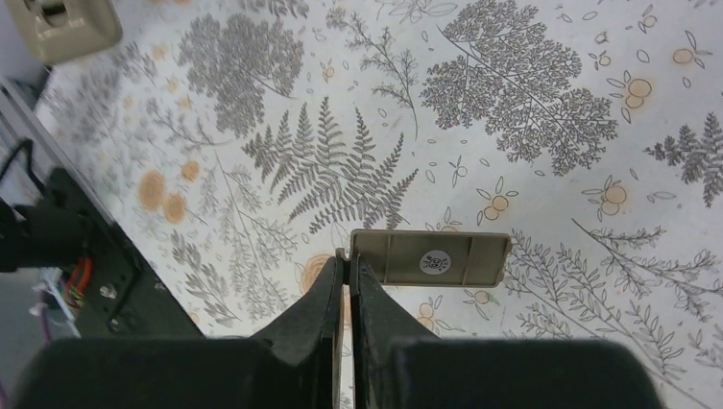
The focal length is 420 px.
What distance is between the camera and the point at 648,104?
0.753 feet

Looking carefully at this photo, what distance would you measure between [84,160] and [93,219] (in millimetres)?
81

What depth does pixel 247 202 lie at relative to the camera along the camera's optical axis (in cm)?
34.5

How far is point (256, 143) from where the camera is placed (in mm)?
348

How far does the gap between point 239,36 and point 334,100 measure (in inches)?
4.93

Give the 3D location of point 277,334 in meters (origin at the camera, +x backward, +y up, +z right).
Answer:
(-0.079, -0.025, -0.016)

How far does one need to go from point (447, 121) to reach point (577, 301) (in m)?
0.134

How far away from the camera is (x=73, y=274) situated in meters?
0.425

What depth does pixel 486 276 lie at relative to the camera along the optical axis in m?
0.151

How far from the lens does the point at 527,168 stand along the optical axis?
25.3 centimetres

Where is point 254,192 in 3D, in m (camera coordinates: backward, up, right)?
(-0.343, 0.010, -0.089)

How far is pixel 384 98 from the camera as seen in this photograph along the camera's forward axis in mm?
300

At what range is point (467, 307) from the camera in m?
0.258

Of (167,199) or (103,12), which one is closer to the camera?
(103,12)

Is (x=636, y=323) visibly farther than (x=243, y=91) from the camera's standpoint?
No

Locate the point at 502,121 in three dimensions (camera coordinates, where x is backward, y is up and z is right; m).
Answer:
(-0.262, 0.052, 0.088)

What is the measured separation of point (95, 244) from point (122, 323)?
0.088 meters

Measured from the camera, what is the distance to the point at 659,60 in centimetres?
23.0

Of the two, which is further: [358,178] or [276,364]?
[358,178]

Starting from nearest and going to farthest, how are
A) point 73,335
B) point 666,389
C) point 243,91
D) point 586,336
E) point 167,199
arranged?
point 666,389 → point 586,336 → point 243,91 → point 167,199 → point 73,335

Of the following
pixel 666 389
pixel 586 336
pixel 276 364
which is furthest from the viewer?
pixel 586 336

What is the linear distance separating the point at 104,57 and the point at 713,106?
0.546 m

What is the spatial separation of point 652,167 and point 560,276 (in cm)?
7.5
